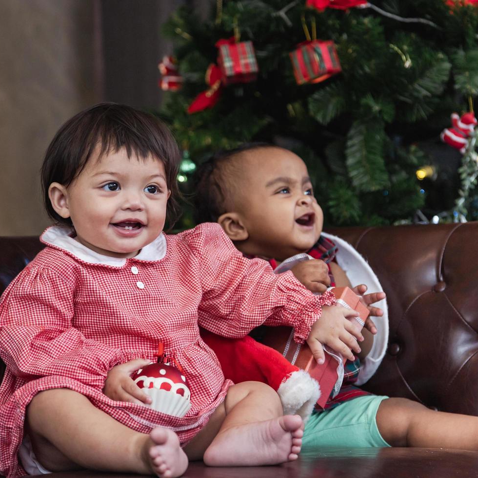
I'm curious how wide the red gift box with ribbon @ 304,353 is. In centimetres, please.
Approximately 9.9 cm.
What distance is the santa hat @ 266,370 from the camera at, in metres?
1.244 m, roughly.
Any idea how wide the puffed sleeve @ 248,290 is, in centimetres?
My estimate is 9.9 cm.
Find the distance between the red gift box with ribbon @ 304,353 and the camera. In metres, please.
It's about 1.250 m away.
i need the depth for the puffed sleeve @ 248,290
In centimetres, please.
Roughly 128.4 cm from the viewpoint.
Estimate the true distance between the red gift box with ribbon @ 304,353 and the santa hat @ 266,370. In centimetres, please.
They're about 4.7 cm apart.
